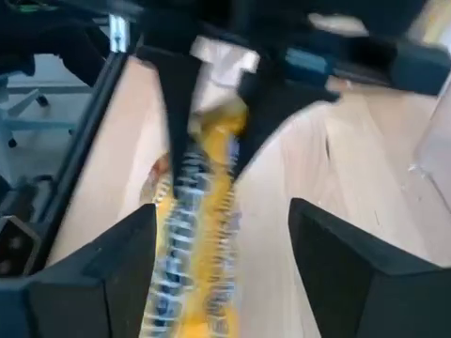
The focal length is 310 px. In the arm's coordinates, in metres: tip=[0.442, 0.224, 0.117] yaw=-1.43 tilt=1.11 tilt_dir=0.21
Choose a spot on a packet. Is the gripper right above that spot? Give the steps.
Packet: at (203, 216)
Where the gripper would land: (221, 257)
Gap right in the picture ≈ -0.006 m
Gap up in the picture ≈ 0.014 m
Picture right, in the arm's axes = (cos(yaw), sin(yaw)) = (cos(-1.43), sin(-1.43)) = (0.140, -0.990)
Picture up, in the arm's axes = (-sin(yaw), cos(yaw)) = (0.990, 0.140)
Move = gap right · picture right + gap up · picture up = -0.006 · (0.140, -0.990) + 0.014 · (0.990, 0.140) = (0.013, 0.008) m
Target = tip + move = (0.442, 0.224) + (0.013, 0.008) = (0.455, 0.232) m
Distance to move = √(0.013² + 0.008²) = 0.015 m
Lined up (within 0.02 m)? 0.015 < 0.02, so yes
